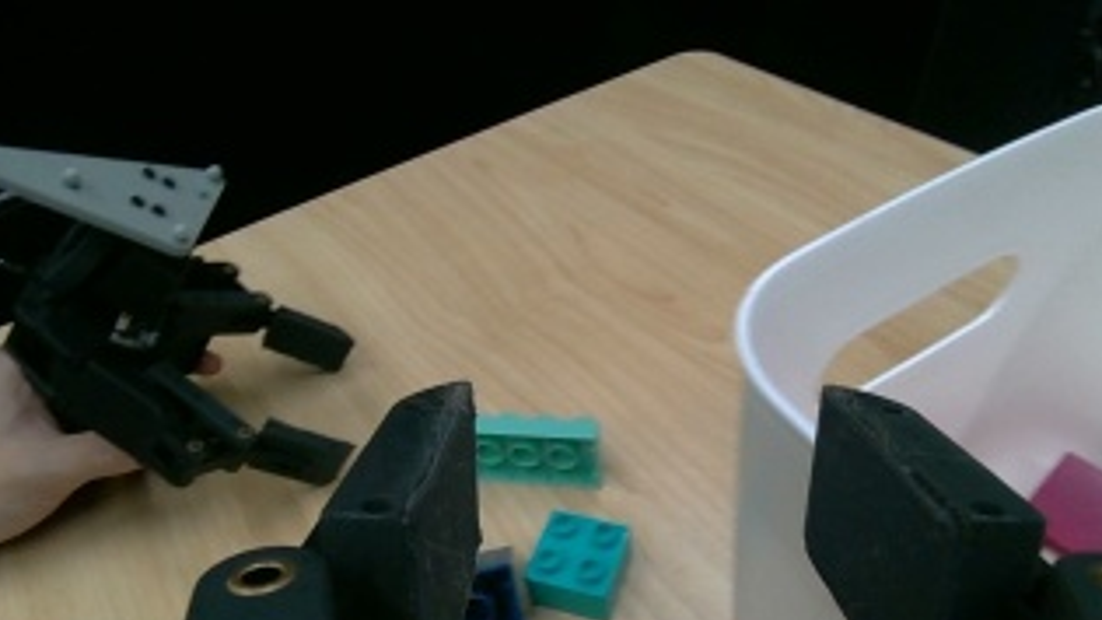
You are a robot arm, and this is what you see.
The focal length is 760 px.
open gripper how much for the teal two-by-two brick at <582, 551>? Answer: 35 millimeters
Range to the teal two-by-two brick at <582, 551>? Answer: 280 millimeters
